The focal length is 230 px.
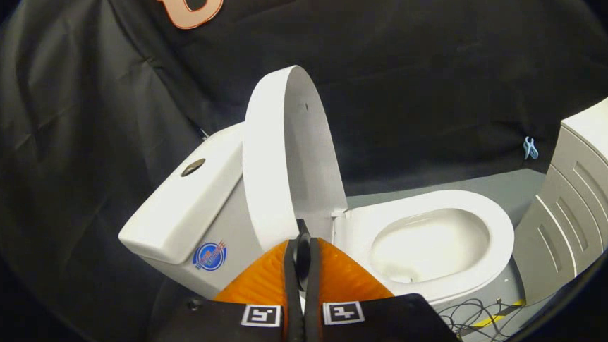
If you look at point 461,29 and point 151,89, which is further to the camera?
point 151,89

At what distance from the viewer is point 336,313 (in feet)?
0.229

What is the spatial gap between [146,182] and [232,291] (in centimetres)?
104.0

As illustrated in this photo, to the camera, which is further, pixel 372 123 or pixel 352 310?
pixel 372 123

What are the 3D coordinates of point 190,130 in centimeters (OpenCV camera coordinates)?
(-57.8, -22.8, 106.2)

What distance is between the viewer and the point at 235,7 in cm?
68.5

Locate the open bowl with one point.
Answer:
(431, 242)

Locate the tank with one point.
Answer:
[183,204]

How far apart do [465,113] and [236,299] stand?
3.800 feet

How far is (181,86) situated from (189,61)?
152 mm

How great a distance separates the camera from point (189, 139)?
3.475 feet

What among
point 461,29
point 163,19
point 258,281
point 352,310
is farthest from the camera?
point 163,19

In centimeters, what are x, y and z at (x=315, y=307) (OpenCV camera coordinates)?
(0.5, 6.3, 7.7)

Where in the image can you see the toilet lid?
(286, 158)

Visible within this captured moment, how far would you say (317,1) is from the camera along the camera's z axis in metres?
0.639

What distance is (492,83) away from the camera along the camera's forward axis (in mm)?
714

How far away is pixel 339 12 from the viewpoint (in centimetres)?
66.2

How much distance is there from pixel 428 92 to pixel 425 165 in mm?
468

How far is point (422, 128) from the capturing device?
37.88 inches

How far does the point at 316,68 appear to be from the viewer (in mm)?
848
